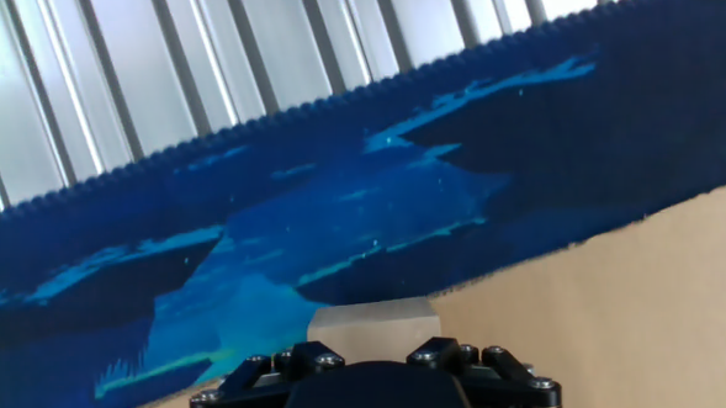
Find the distance between the point at [265, 216] and the camera. Answer in centimetres.

31.9 cm

Quick one: depth of the point at [240, 28], in centimetres?

31.8 cm

How far away does the point at [75, 0] sit from the point where this was shot, in centimetres?

31.7 cm

From this vantage point, how far off is the point at [644, 372], in centimetres?

31.5 cm

Depth estimate for the point at [380, 213], please. Answer in centimetres.

31.9 cm

Estimate the camera's range to the point at [526, 10]. Answer in centimetres.

31.6 cm

